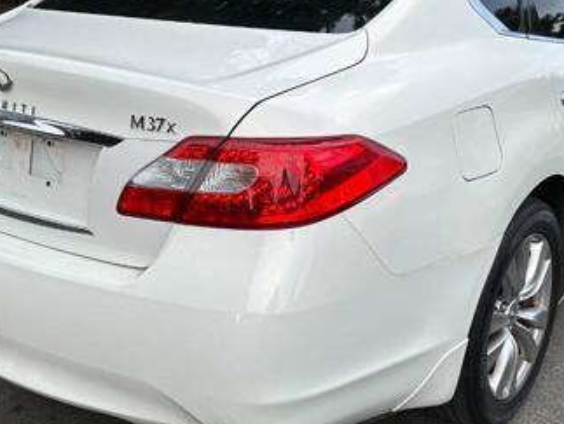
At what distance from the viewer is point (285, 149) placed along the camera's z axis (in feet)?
6.69

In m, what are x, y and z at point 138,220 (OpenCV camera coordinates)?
(-0.34, 0.02, 2.13)

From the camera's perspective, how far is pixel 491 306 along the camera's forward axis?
103 inches

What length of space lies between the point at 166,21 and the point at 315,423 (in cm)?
126

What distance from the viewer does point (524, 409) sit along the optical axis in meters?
3.11

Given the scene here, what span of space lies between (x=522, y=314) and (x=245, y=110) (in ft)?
4.47

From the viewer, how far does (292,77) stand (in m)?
2.18

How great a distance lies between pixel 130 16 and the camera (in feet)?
9.23

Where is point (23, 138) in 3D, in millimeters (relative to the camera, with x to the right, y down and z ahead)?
(-677, -192, 2390)

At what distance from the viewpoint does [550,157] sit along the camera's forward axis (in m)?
2.82

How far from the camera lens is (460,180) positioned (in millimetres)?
2377

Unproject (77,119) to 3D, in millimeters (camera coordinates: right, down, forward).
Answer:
(-502, -227, 2239)

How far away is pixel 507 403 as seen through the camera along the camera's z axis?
2.95 metres

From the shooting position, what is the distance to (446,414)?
283 centimetres

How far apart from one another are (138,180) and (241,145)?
27 centimetres

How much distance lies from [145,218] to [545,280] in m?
1.53

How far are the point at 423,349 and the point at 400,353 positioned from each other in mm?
96

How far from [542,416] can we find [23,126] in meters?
1.94
